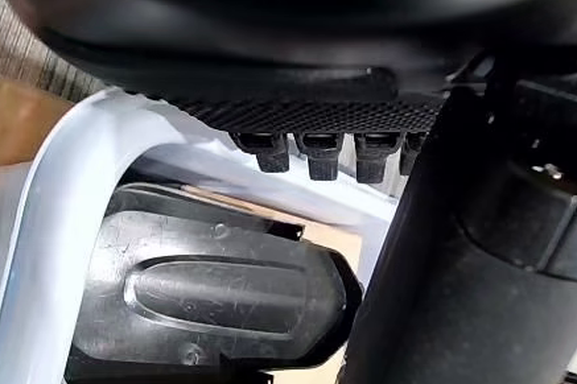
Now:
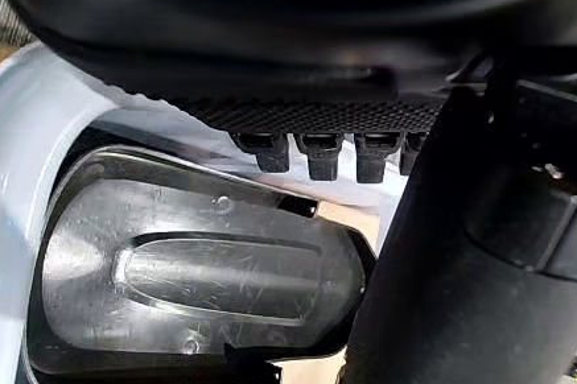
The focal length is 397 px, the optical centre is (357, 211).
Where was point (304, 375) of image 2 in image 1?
[293, 382]
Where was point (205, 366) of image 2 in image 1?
[203, 375]
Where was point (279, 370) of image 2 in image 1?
[271, 377]
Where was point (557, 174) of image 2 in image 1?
on the gripper
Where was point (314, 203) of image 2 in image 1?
[300, 228]
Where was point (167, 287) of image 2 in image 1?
[171, 304]
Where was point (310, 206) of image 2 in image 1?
[297, 231]
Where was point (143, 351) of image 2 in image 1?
[149, 362]
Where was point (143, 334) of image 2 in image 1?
[149, 347]
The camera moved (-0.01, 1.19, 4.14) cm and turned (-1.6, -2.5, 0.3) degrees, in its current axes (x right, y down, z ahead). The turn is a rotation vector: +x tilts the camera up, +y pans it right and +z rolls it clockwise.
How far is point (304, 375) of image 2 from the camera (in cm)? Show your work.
Match in image 1: (293, 382)
Lens distortion: small
With the camera's turn undone = (293, 382) rotated by (1.6, 2.5, -0.3) degrees = (312, 368)
Disparity in x = 312 − 304 = 8 px, too small to triangulate
Depth ≈ 36.0 cm
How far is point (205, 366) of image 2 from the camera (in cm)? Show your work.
Match in image 1: (203, 375)
Lens distortion: small
With the camera's turn undone = (203, 375) rotated by (1.6, 2.5, -0.3) degrees = (225, 360)
Disparity in x = 225 − 205 = 20 px
Pixels from centre = 225 − 357 = -132 px
Depth = (focal length × move right − pixels from centre × move ahead) ÷ disparity = (397 × (-0.01) − (-132) × 4.14) ÷ 20 = (-3.97 − (-546.48)) ÷ 20 = 542.51 ÷ 20 = 27.1 cm
